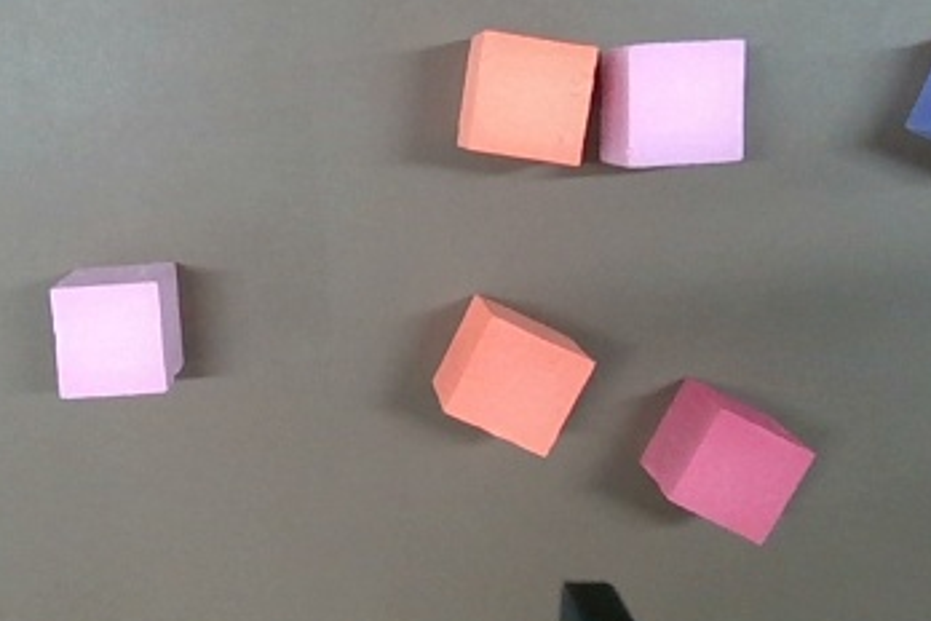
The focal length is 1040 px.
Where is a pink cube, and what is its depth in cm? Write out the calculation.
Position in the image: (672, 97)
Edges: (603, 104), (742, 104)
Size in pixels = 742 - 603 = 139 px
True size ≈ 7.0 cm
Distance = focal length * true size / size in pixels = 1040 * 7.0 / 139 = 52.4 cm
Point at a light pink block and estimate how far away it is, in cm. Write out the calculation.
Position in the image: (113, 314)
Edges: (53, 336), (181, 326)
Size in pixels = sqrt((181 - 53)^2 + (336 - 326)^2) = 128 px
True size ≈ 7.0 cm
Distance = focal length * true size / size in pixels = 1040 * 7.0 / 128 = 56.9 cm
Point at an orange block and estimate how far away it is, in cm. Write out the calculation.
Position in the image: (512, 378)
Edges: (449, 346), (571, 407)
Size in pixels = sqrt((571 - 449)^2 + (407 - 346)^2) = 136 px
True size ≈ 7.5 cm
Distance = focal length * true size / size in pixels = 1040 * 7.5 / 136 = 57.4 cm
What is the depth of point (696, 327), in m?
0.614
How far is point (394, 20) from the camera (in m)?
0.592
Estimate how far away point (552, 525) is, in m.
0.633
